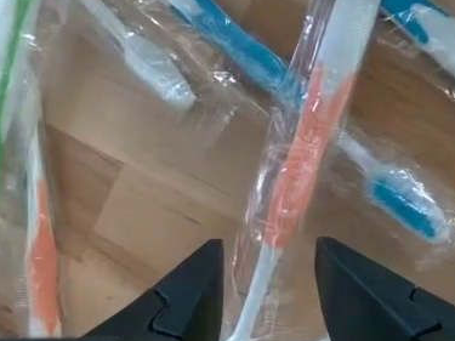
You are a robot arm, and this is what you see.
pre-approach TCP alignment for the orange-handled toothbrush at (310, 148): right: 1 centimeter and up: 2 centimeters
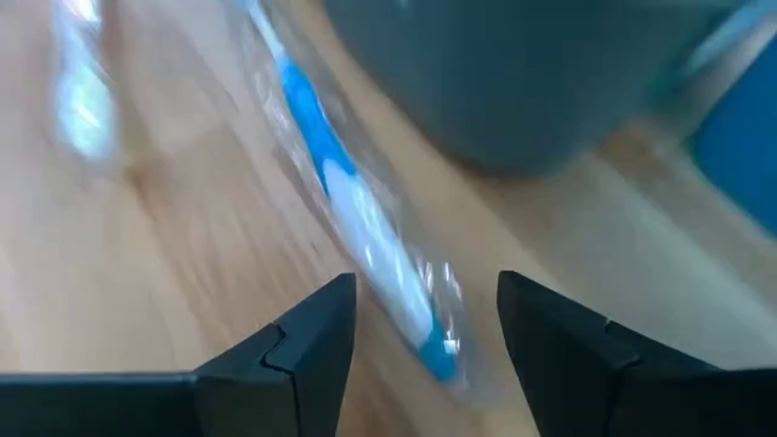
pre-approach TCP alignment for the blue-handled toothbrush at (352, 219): left: 2 centimeters and up: 2 centimeters
